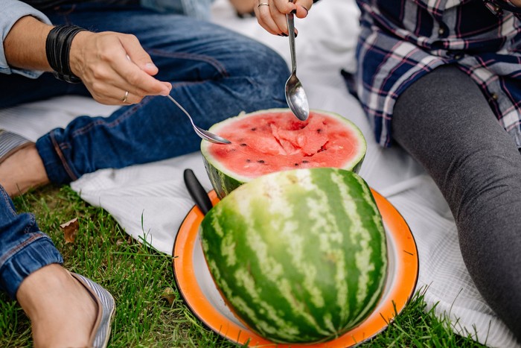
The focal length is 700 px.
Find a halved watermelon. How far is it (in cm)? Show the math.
Position in the image: (280, 146)
Endpoints: (202, 155), (363, 135)
Apparent span = sqrt((363 - 202)**2 + (155 - 135)**2) = 162 px
Real span ~ 21.3 cm
Depth = focal length * real span / apparent span = 700 * 21.3 / 162 = 92.0 cm
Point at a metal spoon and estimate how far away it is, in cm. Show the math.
Position in the image: (294, 81)
Endpoints: (288, 13), (299, 119)
Apparent span = sqrt((299 - 288)**2 + (119 - 13)**2) = 107 px
Real span ~ 14.9 cm
Depth = focal length * real span / apparent span = 700 * 14.9 / 107 = 97.5 cm
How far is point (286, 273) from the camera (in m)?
0.727
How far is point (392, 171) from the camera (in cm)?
110.8
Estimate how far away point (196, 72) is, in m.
1.161
